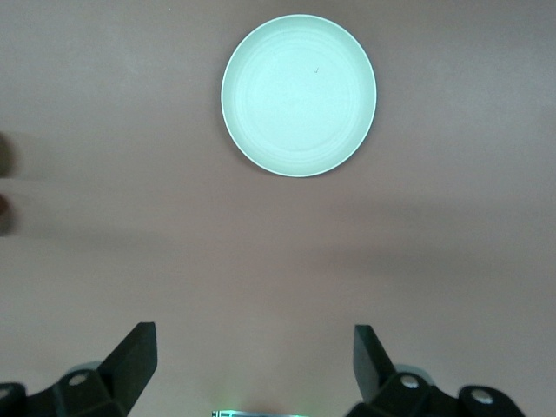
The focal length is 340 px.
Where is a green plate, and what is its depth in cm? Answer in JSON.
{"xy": [298, 97], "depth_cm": 50.4}
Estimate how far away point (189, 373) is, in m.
0.638
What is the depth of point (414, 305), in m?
0.596
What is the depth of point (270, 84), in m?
0.499
